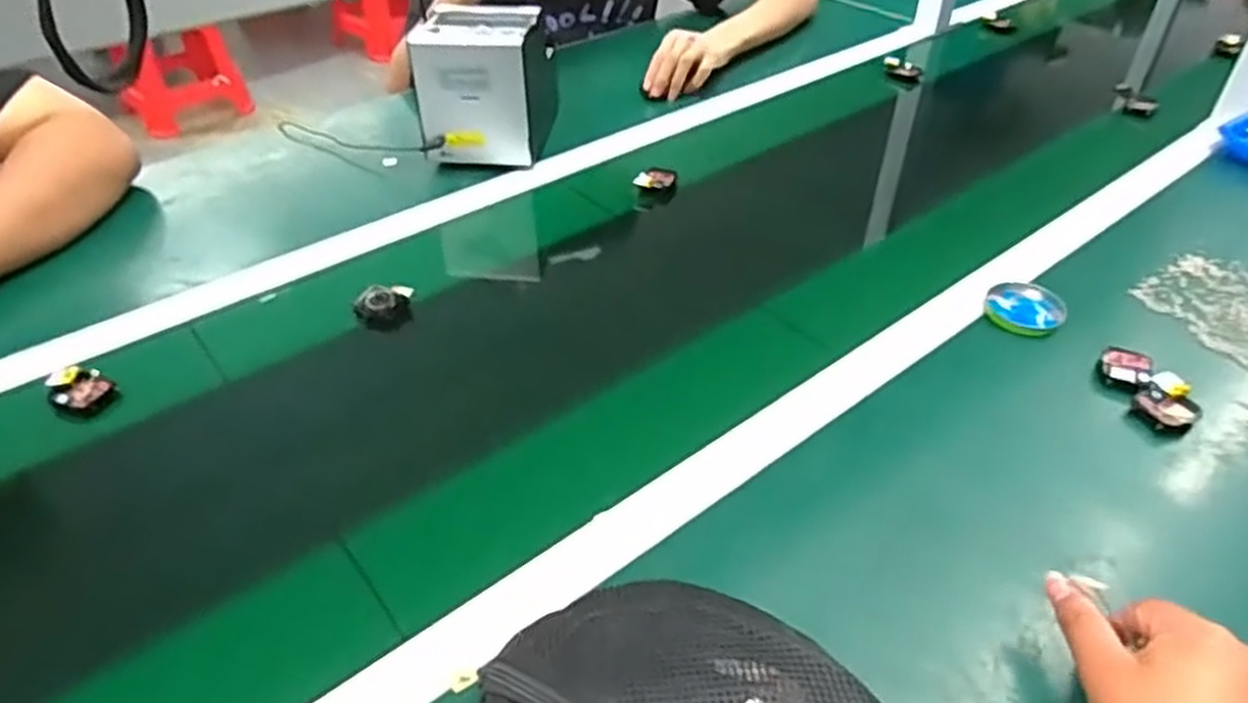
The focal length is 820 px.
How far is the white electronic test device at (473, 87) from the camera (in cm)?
95.6
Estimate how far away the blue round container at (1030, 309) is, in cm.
73.0
